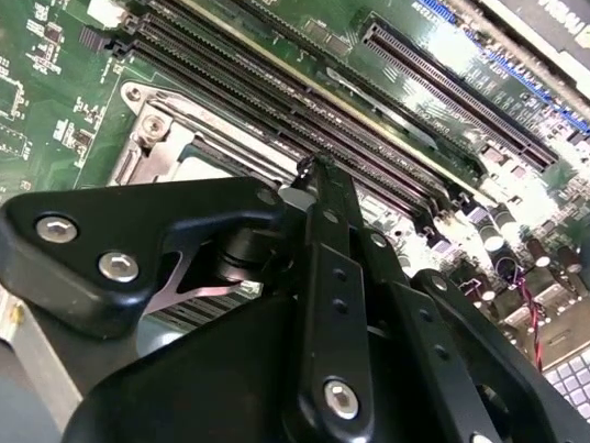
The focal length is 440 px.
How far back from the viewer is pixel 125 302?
70mm

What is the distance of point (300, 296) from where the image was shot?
8.8cm

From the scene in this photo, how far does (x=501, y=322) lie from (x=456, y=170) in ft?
0.333

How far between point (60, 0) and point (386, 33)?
0.111 meters

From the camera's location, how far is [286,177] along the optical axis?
182mm

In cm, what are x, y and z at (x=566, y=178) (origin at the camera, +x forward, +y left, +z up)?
(18.1, -11.4, 1.8)

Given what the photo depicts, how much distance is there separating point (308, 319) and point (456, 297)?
0.188 ft

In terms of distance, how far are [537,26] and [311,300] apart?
0.068 metres

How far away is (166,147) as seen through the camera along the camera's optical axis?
0.169m

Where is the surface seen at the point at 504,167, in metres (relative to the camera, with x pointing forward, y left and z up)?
(0.176, -0.086, 0.022)

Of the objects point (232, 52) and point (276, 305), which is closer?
point (276, 305)

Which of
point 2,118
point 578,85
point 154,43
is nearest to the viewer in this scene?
point 578,85

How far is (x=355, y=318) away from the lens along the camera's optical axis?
0.274ft

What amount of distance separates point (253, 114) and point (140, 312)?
106 millimetres

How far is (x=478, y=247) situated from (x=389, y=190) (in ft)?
0.189

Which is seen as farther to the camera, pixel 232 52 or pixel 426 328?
pixel 232 52

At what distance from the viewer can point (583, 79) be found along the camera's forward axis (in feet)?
0.284

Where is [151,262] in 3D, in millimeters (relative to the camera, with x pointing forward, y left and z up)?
(78, 26, -7)

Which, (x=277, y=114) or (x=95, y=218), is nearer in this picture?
(x=95, y=218)

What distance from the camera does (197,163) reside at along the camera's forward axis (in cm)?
17.2

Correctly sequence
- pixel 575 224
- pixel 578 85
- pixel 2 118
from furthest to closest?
1. pixel 575 224
2. pixel 2 118
3. pixel 578 85

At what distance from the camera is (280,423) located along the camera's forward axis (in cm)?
6.5

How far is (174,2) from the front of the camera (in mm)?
142
